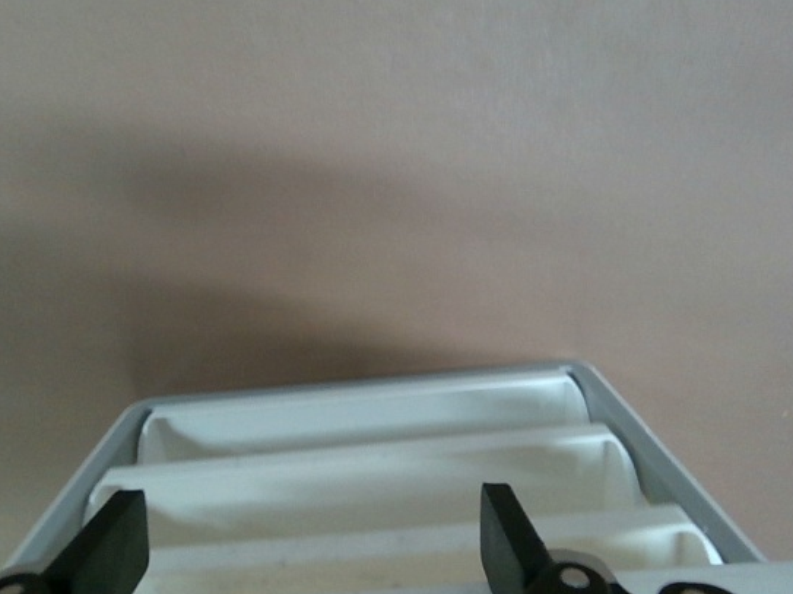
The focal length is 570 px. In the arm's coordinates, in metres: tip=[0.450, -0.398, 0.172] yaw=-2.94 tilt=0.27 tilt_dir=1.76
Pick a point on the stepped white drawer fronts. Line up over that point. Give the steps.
Stepped white drawer fronts: at (364, 491)
Going straight down, the gripper lands at: (334, 285)
Offset right in the image ~ 0.015 m
Offset up in the image ~ -0.072 m
Image right, in the arm's axes = (cos(yaw), sin(yaw)) = (cos(-2.94), sin(-2.94)) = (-0.980, -0.200)
Image up, in the arm's axes = (-sin(yaw), cos(yaw)) = (0.200, -0.980)
Move = offset right * image right + offset up * image up = 0.015 * (-0.980, -0.200) + (-0.072) * (0.200, -0.980) = (-0.029, 0.068) m
Target = tip + move = (0.450, -0.398) + (-0.029, 0.068) = (0.421, -0.330) m
Length of the move = sqrt((-0.029)**2 + 0.068**2) = 0.074 m
Already lined up (within 0.02 m)? 0.074 >= 0.02, so no
